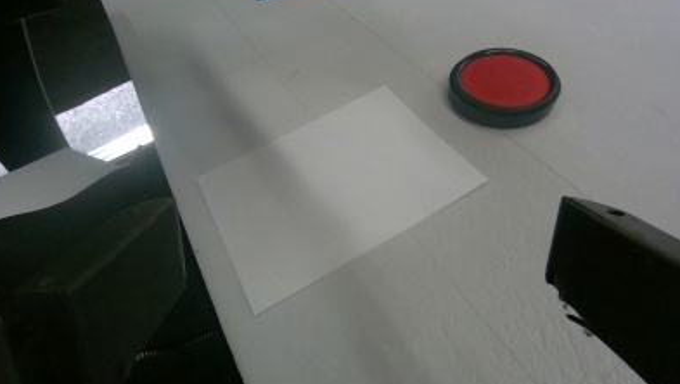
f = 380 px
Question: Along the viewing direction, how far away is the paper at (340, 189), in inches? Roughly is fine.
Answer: Approximately 9 inches.

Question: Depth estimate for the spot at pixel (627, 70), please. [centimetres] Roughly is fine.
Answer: Around 26 centimetres.

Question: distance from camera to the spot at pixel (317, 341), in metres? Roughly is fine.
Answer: Around 0.18 metres.

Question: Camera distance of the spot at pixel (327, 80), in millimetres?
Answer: 288 millimetres, roughly.

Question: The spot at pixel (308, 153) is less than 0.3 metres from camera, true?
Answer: Yes.

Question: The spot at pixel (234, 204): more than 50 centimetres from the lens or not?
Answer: No.

